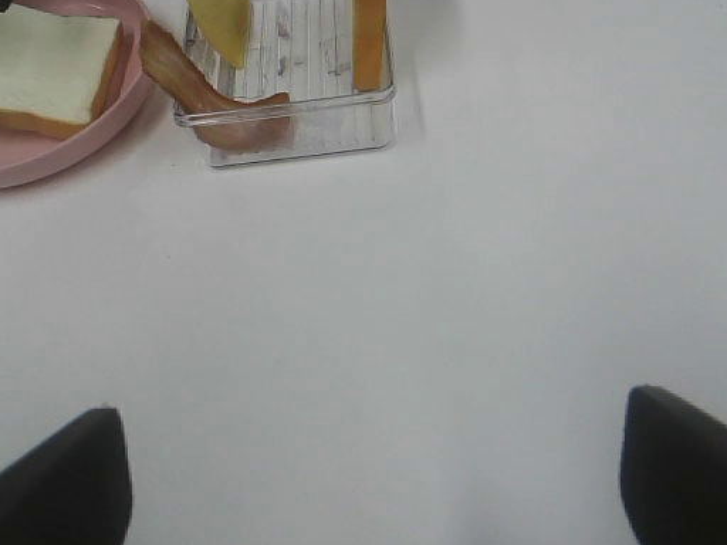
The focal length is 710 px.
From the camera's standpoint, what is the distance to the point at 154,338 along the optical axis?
0.387 m

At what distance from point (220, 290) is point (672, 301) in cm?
24.0

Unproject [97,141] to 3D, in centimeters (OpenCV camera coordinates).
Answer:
(-17.0, -8.4, 45.5)

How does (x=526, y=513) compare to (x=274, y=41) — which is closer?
(x=526, y=513)

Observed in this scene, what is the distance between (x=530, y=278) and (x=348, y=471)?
0.139 meters

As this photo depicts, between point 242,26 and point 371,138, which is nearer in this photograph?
point 371,138

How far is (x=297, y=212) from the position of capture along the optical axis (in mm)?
424

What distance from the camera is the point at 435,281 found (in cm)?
38.6

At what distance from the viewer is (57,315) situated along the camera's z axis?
0.403m

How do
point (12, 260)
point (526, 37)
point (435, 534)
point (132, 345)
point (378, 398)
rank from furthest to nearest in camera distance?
point (526, 37)
point (12, 260)
point (132, 345)
point (378, 398)
point (435, 534)

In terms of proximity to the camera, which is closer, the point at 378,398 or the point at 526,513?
the point at 526,513

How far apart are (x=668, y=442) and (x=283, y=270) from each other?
311 mm

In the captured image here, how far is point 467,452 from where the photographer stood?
0.332 meters

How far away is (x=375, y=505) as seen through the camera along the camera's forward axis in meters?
0.323

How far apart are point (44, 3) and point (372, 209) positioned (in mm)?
331

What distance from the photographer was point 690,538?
0.333 ft

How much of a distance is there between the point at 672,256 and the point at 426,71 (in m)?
0.203

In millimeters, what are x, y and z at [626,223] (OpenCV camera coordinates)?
(145, -27, 392)

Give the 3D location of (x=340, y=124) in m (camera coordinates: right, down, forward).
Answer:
(-0.014, -0.089, 0.427)

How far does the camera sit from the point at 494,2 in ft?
1.675

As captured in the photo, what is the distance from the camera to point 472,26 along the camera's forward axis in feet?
1.640

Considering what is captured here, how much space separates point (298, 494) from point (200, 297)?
12.7cm

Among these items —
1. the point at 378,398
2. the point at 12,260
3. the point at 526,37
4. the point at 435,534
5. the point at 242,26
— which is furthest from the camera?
the point at 242,26
